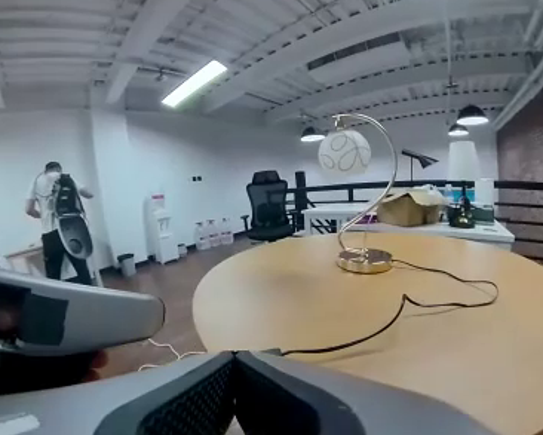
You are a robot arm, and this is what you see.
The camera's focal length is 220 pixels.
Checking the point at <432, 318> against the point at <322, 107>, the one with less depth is the point at <432, 318>.
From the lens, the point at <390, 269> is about 0.56 meters away.
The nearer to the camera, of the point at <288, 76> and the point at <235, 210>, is the point at <288, 76>.
